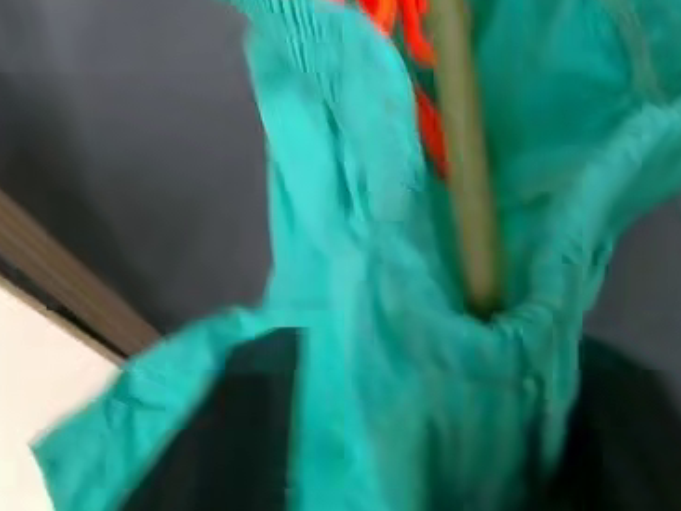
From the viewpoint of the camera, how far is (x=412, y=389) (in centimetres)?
7.5

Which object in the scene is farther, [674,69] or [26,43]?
[26,43]

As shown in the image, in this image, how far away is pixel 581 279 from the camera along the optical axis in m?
0.079

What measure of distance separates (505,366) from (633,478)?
0.016 meters

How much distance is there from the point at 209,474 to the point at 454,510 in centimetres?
2.6

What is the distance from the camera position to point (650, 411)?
72mm

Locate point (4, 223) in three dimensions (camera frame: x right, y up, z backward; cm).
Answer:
(-30.8, 2.9, -66.9)

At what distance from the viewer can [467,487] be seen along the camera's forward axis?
75 millimetres

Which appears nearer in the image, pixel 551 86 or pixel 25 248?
pixel 551 86

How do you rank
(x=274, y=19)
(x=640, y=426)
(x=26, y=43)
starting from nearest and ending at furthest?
(x=640, y=426), (x=274, y=19), (x=26, y=43)

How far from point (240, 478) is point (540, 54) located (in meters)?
0.081

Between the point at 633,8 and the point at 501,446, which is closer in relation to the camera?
the point at 501,446

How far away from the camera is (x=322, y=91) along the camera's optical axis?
0.339 feet

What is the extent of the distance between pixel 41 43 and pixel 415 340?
26.49 inches

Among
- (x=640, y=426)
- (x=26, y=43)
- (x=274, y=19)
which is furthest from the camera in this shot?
(x=26, y=43)

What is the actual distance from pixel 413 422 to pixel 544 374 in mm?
14

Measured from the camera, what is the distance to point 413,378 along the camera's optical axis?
0.246 ft

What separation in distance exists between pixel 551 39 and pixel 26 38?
638mm

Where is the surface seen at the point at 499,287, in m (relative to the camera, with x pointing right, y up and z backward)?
(0.018, -0.004, -0.081)

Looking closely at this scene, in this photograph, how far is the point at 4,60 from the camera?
666 mm

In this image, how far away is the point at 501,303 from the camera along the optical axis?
0.261ft

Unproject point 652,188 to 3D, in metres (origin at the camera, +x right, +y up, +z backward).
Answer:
(0.037, 0.008, -0.086)

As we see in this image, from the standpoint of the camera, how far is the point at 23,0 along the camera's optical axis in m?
0.614
